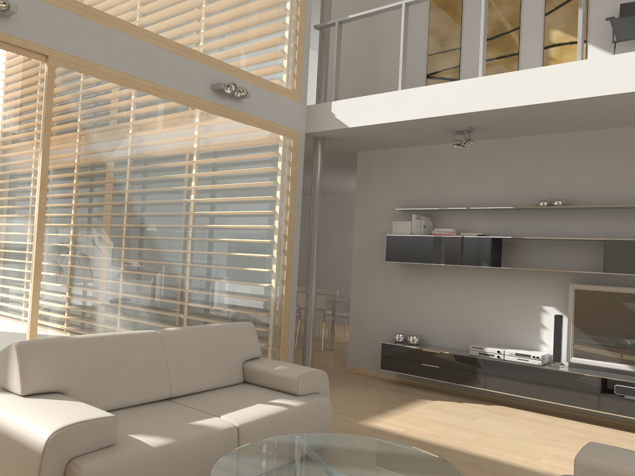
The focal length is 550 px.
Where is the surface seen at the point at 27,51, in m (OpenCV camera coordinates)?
(-1.93, -1.25, 3.67)

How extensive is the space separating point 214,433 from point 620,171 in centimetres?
427

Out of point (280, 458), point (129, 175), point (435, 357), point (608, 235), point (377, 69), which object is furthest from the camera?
point (377, 69)

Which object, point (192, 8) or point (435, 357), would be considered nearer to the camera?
point (192, 8)

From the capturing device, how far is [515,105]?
4567 millimetres

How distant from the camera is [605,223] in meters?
5.09

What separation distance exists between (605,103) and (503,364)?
252cm

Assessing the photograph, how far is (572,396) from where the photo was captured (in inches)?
193

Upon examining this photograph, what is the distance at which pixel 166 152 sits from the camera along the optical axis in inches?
178

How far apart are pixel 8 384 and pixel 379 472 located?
6.45ft

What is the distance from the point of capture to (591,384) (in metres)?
4.82

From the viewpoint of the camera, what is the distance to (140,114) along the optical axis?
4330mm

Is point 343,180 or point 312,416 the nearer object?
point 312,416

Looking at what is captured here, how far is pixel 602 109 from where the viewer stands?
14.8 feet

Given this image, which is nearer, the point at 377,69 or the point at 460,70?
the point at 460,70

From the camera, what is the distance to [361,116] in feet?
18.1

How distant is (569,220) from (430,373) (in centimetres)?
207

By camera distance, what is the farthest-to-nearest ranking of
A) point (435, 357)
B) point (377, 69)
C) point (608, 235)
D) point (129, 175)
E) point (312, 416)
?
point (377, 69), point (435, 357), point (608, 235), point (129, 175), point (312, 416)

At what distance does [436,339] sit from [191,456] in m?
3.80

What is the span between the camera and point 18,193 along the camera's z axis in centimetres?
364

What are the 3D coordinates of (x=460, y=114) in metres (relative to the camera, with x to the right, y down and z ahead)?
(1.27, -1.10, 4.89)

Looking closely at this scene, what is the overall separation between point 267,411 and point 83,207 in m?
1.98

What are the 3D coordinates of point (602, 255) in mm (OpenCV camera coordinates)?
(2639, 158, 5093)
